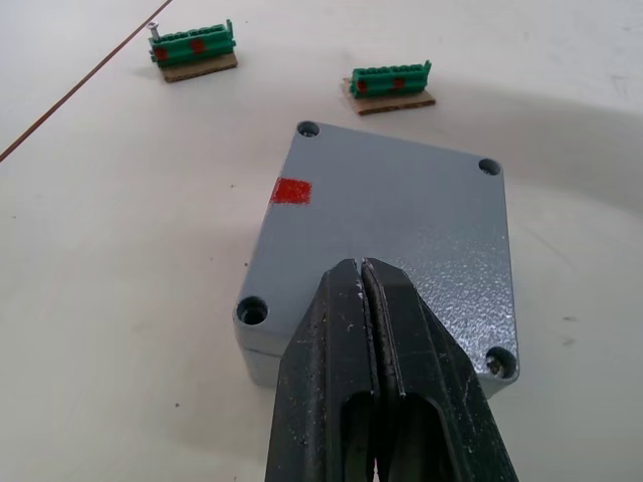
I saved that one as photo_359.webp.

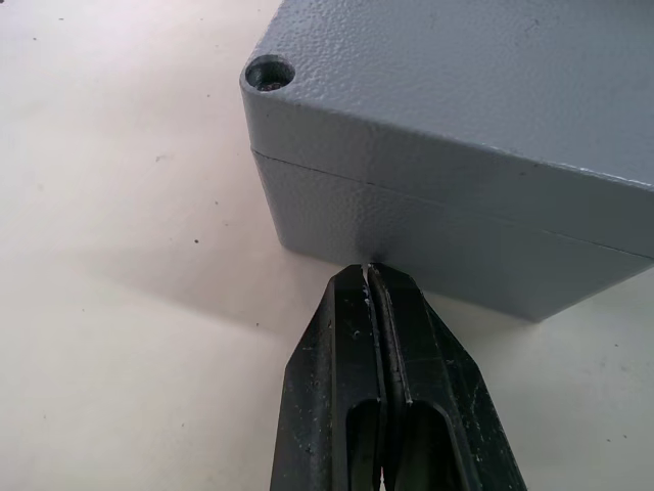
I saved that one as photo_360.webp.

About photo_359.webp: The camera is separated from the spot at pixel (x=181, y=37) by 226 millimeters.
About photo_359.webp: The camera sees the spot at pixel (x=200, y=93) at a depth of 227 millimeters.
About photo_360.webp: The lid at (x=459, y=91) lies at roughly 63 millimeters from the camera.
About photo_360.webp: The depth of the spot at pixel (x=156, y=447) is 91 millimeters.
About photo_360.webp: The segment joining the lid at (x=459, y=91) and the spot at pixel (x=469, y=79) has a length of 4 millimeters.
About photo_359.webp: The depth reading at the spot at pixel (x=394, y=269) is 94 millimeters.
